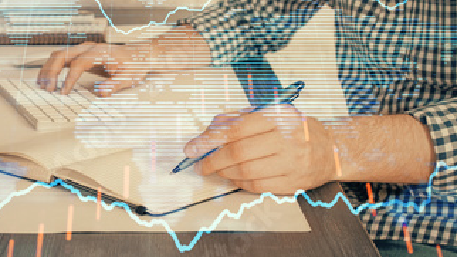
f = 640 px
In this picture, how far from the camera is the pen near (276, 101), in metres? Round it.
~0.57 m

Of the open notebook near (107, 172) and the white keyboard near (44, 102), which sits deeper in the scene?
the white keyboard

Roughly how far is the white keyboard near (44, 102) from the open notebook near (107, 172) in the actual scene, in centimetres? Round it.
~14 cm

